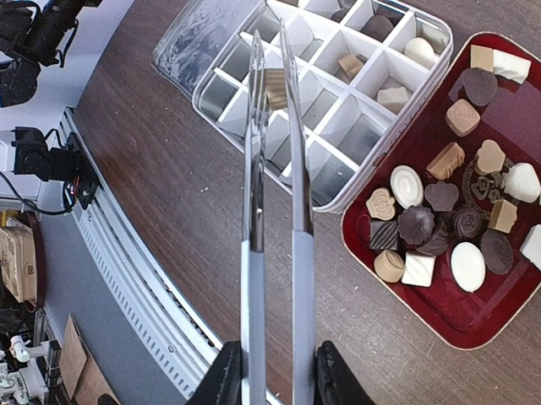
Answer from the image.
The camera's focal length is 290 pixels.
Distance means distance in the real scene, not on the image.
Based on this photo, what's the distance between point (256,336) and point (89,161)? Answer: around 52.9 cm
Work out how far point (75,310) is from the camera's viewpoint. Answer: around 47.4 cm
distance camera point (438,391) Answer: around 19.1 cm
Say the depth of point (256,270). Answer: around 8.8 cm
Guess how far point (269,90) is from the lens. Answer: around 12.0 cm
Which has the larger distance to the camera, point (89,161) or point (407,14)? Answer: point (89,161)
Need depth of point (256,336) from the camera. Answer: around 8.0 cm
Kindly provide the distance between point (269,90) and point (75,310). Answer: around 61.5 cm
